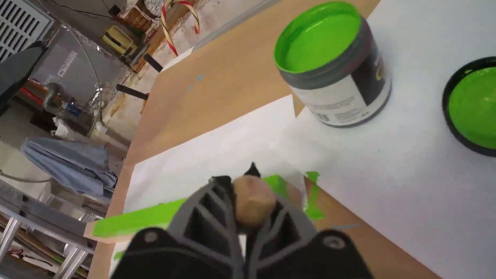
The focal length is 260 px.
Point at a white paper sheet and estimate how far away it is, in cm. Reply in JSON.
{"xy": [480, 245], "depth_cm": 11.5}
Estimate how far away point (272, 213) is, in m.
0.102
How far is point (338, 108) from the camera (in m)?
0.189
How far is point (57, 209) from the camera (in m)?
1.241
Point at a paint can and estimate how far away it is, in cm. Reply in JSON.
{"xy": [328, 57], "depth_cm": 16.5}
